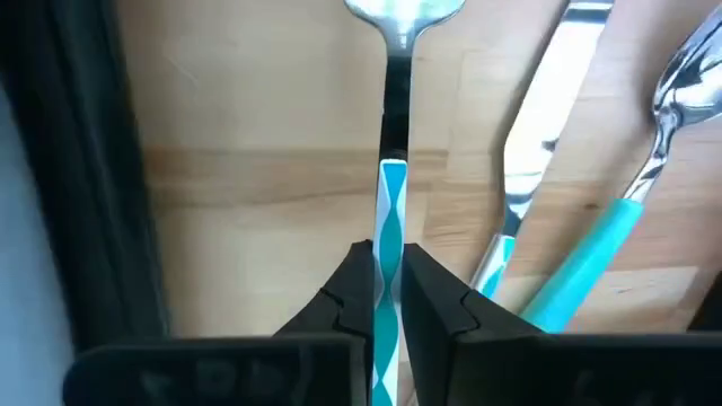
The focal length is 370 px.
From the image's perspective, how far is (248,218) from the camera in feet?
0.417

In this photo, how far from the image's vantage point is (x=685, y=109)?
0.422 ft

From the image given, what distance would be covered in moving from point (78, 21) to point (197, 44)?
0.027 metres

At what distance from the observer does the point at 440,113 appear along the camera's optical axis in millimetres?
121

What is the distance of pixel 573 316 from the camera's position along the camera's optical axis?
0.563 ft

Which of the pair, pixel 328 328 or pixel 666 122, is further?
pixel 666 122

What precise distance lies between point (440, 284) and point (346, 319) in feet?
0.077

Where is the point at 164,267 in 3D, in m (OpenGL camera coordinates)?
(-0.070, -0.023, -0.131)

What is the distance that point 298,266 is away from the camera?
0.139 metres

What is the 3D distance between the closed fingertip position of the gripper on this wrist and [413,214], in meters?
0.032

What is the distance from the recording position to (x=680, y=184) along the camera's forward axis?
147 mm

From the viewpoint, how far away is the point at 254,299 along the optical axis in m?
0.142

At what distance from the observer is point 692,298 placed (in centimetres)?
17.9

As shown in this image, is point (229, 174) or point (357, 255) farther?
point (229, 174)

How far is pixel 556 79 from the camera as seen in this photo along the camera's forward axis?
12.1 centimetres

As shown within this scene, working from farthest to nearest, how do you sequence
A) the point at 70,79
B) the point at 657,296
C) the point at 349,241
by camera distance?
the point at 657,296, the point at 349,241, the point at 70,79

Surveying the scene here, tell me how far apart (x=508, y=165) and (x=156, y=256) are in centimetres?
12.6

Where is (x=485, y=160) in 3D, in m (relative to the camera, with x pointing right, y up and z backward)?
(0.044, 0.015, -0.130)

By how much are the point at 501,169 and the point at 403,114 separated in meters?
0.059

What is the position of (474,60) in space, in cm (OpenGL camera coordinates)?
(3.6, 4.5, -11.5)

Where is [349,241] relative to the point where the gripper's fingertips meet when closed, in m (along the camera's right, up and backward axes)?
(-0.015, 0.004, -0.028)

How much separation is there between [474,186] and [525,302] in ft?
0.219

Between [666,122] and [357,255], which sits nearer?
[357,255]

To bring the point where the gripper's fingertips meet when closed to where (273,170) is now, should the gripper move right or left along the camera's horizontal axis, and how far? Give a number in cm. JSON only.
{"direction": "left", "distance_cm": 3.9}

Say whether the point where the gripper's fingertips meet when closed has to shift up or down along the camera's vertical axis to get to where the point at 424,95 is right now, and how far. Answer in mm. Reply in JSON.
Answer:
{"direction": "up", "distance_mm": 53}

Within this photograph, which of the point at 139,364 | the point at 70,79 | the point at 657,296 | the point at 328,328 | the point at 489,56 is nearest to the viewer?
the point at 139,364

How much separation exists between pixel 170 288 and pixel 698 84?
0.657 ft
